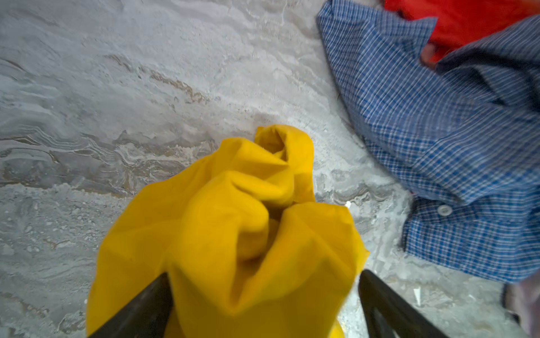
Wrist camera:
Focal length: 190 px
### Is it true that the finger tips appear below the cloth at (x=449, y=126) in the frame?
yes

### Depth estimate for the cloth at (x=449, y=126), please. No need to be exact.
19 centimeters

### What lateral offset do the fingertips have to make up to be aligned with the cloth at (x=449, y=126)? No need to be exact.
19 centimeters right

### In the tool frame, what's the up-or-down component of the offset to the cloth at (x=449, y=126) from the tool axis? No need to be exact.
4 centimeters up

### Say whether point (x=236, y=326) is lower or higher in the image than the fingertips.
lower

